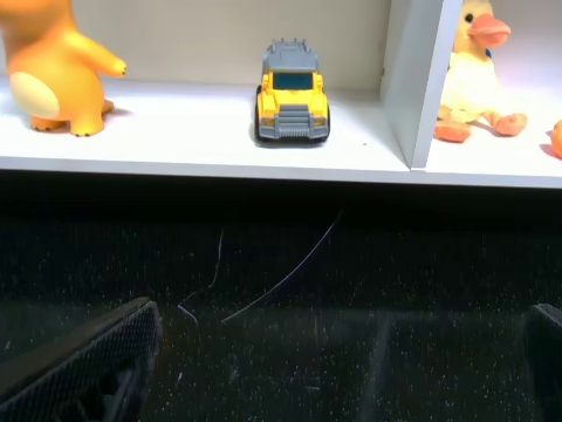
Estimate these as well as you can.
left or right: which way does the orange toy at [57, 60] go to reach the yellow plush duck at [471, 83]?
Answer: right
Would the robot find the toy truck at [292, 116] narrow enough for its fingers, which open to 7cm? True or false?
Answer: true
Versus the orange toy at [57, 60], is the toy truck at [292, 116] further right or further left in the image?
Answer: right
